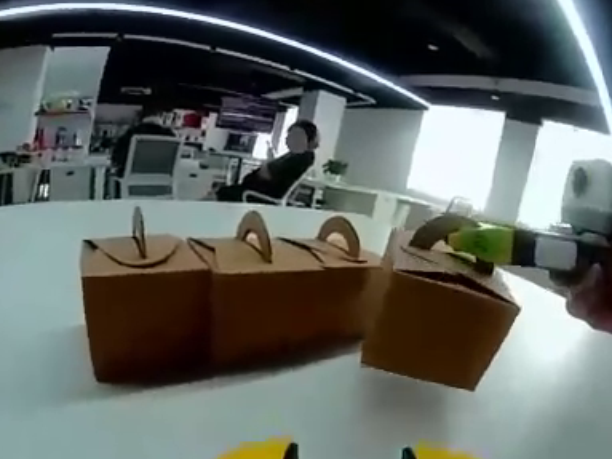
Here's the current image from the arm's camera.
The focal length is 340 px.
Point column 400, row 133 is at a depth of 5.54 m.
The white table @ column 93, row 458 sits 0.13 m from the camera.
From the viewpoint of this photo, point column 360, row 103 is 6.09 m away.
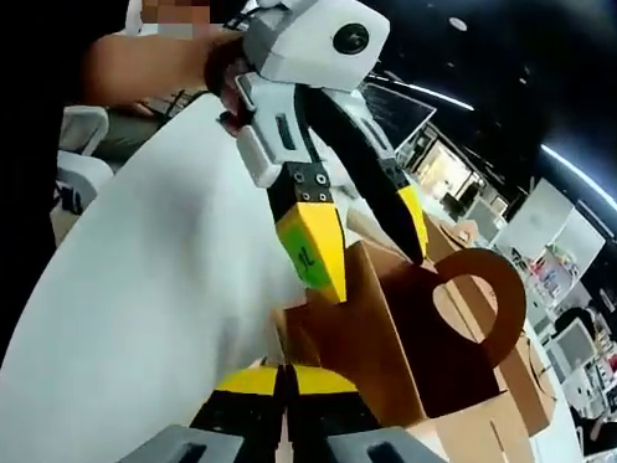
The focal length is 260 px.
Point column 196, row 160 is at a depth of 0.29 m.
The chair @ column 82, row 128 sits 0.43 m from the camera.
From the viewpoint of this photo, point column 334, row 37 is 0.11 m away.
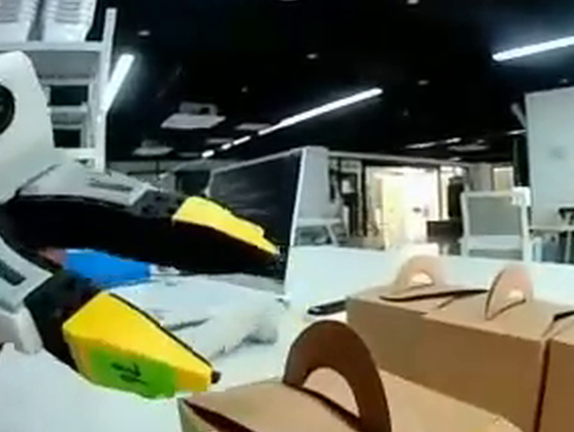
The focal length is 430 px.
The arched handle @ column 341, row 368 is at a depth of 0.14 m.
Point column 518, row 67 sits 3.92 m from the camera.
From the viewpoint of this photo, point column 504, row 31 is 3.23 m away.
